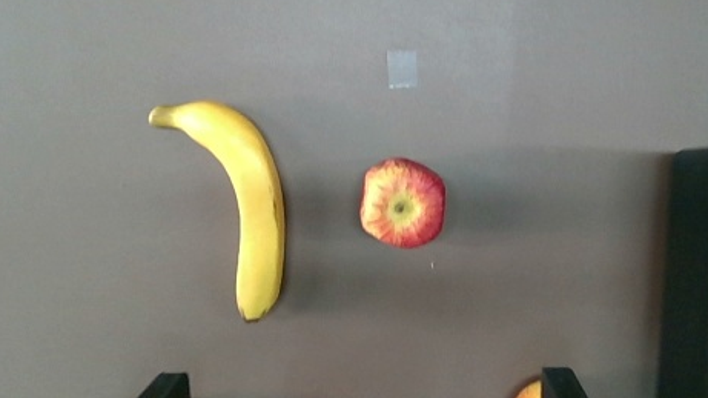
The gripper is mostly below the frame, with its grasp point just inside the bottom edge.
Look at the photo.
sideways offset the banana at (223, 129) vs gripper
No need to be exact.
It's 5 inches to the left.
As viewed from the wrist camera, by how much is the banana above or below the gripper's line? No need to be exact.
I'd say 2 inches up.
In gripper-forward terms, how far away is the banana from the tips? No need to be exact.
Approximately 12 inches.
